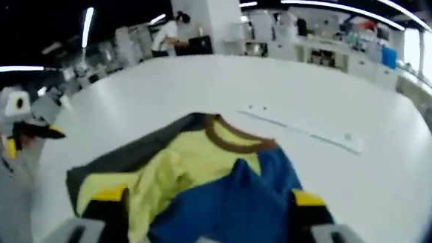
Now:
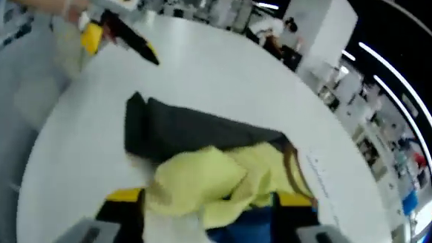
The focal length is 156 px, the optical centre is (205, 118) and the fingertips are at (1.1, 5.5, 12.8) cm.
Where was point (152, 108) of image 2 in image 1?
[75, 176]
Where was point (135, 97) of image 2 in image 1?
[69, 175]
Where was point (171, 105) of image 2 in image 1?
[89, 163]
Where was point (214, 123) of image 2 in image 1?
[120, 153]
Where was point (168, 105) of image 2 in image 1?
[86, 164]
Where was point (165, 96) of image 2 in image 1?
[95, 153]
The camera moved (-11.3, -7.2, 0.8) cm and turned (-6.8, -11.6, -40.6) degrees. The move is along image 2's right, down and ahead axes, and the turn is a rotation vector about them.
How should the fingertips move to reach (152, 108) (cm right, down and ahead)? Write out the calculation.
Match in image 1: (75, 176)
Lens distortion: too large to triangulate
Depth by eye ≈ 24.2 cm
Right of the camera ≈ -8.6 cm
Down from the camera ≈ -1.6 cm
From the fingertips = (right, down, depth) − fingertips = (-8.6, -1.6, 24.2) − (1.1, 5.5, 12.8) = (-9.7, -7.1, 11.4) cm
Between the fingers? no
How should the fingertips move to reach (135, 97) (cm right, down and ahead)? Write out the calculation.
Match in image 1: (69, 175)
Lens distortion: too large to triangulate
Depth by eye ≈ 27.2 cm
Right of the camera ≈ -13.2 cm
Down from the camera ≈ -3.8 cm
From the fingertips = (right, down, depth) − fingertips = (-13.2, -3.8, 27.2) − (1.1, 5.5, 12.8) = (-14.3, -9.3, 14.4) cm
Between the fingers? no
